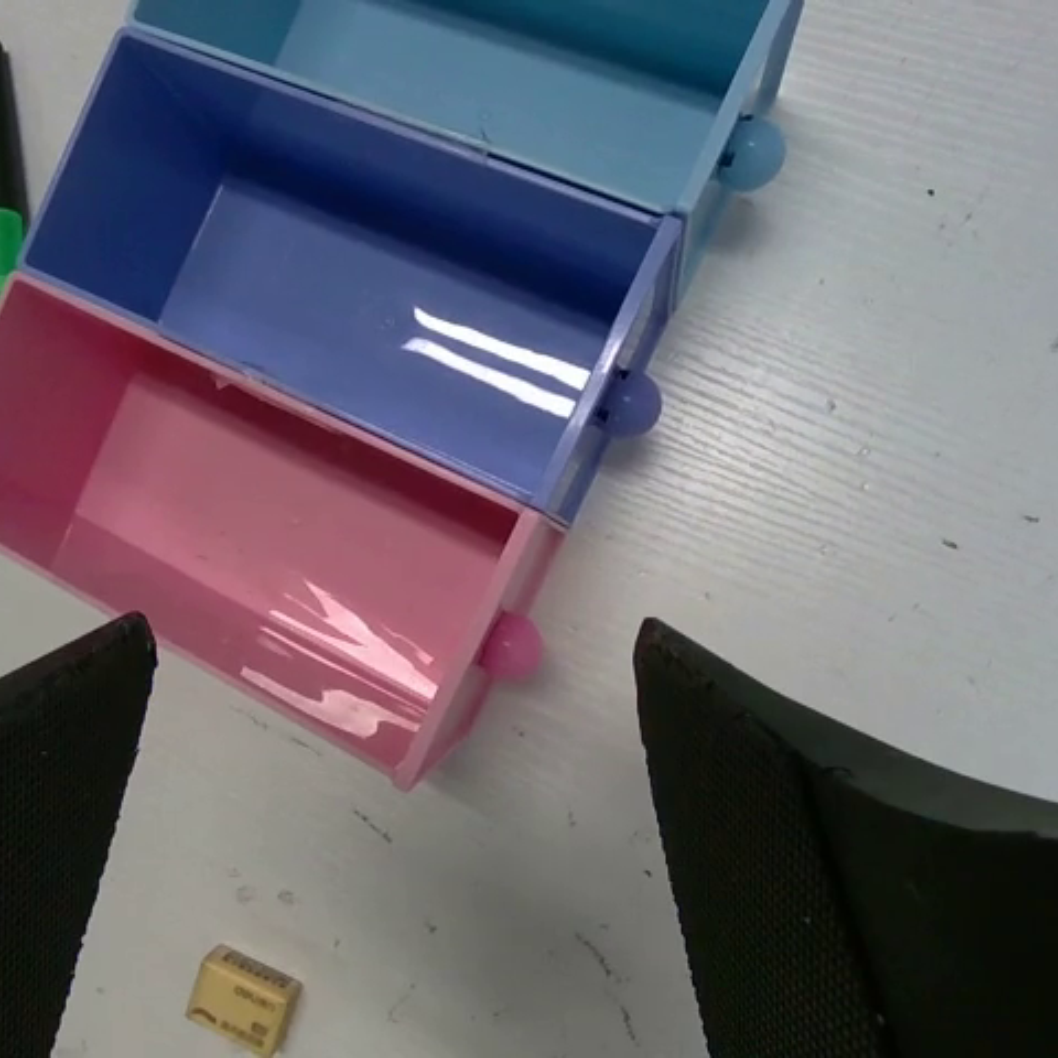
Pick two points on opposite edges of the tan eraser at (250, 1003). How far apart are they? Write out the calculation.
Real size ~ 3.5 cm
Edges: (196, 977), (289, 1023)
Size in pixels = sqrt((289 - 196)**2 + (1023 - 977)**2) = 104 px
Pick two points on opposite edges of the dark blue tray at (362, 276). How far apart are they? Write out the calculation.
Real size ~ 17.6 cm
Edges: (75, 134), (652, 384)
Size in pixels = sqrt((652 - 75)**2 + (384 - 134)**2) = 629 px
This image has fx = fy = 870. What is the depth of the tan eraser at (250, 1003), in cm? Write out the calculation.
Depth = focal length * real size / size in pixels = 870 * 3.5 / 104 = 29.3 cm
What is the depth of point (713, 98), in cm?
26.5
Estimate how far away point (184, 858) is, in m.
0.301
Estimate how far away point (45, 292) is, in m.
0.242
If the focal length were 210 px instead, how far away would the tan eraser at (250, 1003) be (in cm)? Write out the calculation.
Depth = focal length * real size / size in pixels = 210 * 3.5 / 104 = 7.1 cm
